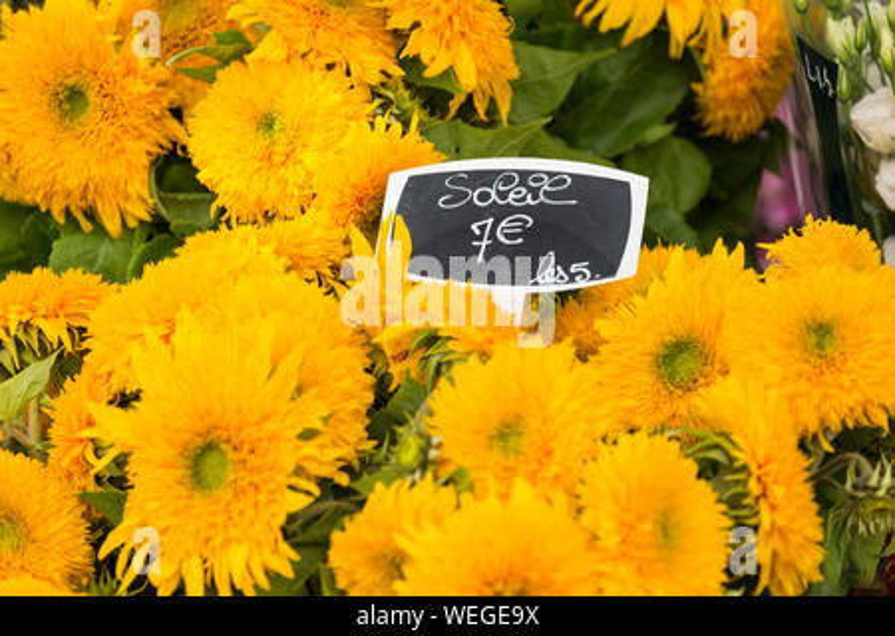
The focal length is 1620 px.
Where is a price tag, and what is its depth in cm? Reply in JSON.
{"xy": [520, 223], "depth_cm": 81.9}
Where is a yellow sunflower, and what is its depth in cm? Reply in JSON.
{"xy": [211, 458], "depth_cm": 70.1}
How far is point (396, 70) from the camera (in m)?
0.901
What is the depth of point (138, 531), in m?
0.706
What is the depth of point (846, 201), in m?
0.921
